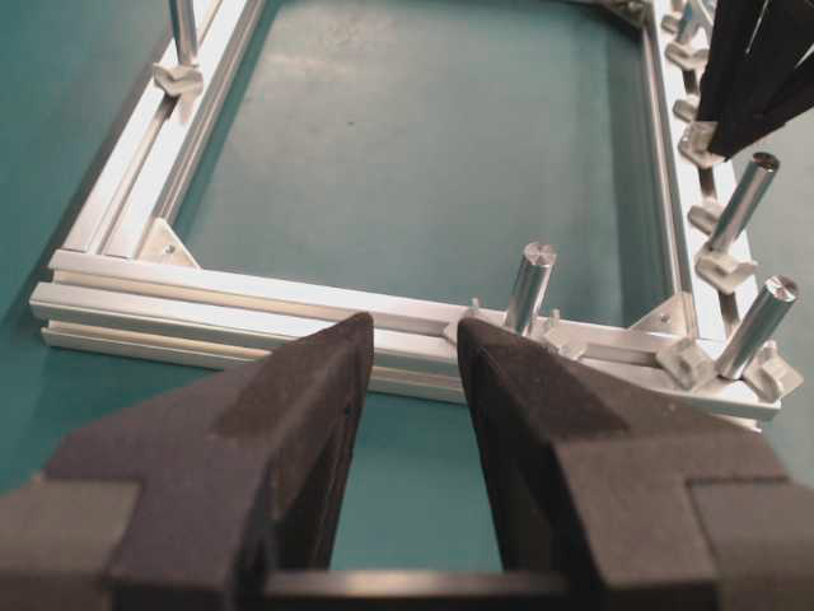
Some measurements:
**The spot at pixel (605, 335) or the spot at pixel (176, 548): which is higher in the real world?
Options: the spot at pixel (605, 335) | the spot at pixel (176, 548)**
the spot at pixel (176, 548)

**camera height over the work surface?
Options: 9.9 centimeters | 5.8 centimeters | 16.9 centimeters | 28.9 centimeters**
28.9 centimeters

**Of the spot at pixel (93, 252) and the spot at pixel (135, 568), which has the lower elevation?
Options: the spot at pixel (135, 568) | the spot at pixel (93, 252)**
the spot at pixel (93, 252)

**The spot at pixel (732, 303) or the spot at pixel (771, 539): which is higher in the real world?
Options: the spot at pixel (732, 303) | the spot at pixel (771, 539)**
the spot at pixel (771, 539)

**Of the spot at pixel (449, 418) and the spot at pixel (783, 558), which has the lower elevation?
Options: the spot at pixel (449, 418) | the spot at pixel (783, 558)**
the spot at pixel (449, 418)

